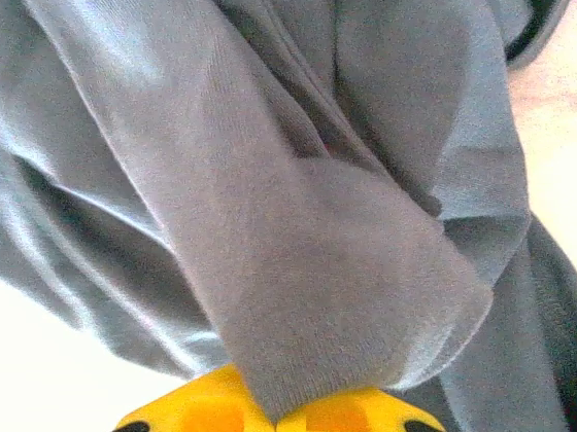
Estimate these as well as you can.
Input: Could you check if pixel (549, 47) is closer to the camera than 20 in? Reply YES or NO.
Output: YES
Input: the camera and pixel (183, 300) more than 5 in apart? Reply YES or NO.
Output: YES
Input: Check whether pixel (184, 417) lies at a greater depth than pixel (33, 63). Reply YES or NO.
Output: NO
